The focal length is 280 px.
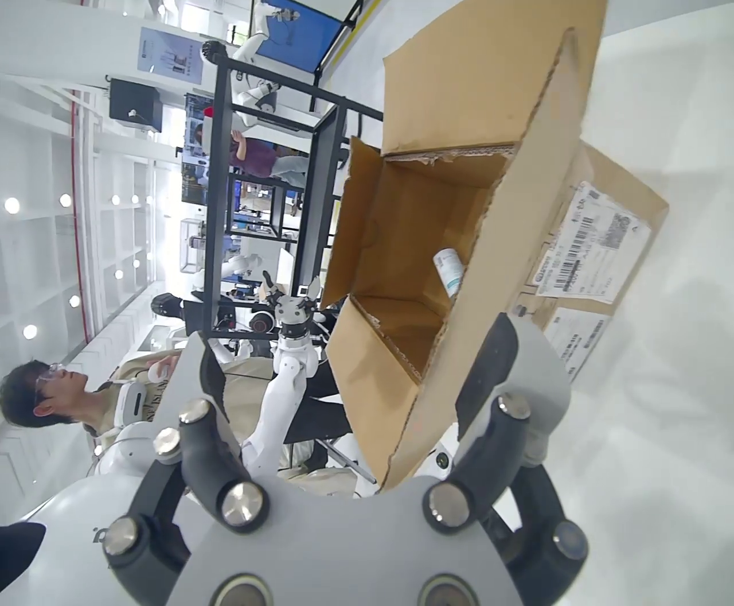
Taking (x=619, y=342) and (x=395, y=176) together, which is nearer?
(x=619, y=342)

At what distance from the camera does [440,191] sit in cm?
47.0

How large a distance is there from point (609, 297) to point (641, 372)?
7.5cm

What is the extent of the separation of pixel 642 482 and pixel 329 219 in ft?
2.937

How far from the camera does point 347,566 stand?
0.172 ft

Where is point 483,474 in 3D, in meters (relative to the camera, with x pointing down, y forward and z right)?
(0.038, 0.060, 0.027)

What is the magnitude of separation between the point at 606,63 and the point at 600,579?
0.545 m

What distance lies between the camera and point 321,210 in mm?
924

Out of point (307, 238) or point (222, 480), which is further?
point (307, 238)

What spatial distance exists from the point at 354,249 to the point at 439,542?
44.4cm

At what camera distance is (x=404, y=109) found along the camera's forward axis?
0.338 m

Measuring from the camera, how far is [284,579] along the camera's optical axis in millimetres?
51

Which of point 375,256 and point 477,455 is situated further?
point 375,256

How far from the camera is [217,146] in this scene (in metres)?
0.757

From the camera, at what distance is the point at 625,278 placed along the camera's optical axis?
257 mm

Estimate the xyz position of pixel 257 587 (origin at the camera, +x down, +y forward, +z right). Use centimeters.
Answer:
(5.5, 5.0, -1.9)

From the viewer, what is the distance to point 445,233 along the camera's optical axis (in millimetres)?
502

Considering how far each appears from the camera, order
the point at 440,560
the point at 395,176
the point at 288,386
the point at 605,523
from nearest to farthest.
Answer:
the point at 440,560
the point at 605,523
the point at 395,176
the point at 288,386

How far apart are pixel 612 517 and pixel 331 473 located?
150.2cm

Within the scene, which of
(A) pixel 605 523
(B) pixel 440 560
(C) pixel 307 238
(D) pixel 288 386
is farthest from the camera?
(C) pixel 307 238

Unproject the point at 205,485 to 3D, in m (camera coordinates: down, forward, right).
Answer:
(0.041, 0.061, -0.035)

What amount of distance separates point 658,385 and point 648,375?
0.011 metres

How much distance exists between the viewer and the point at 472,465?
0.202ft
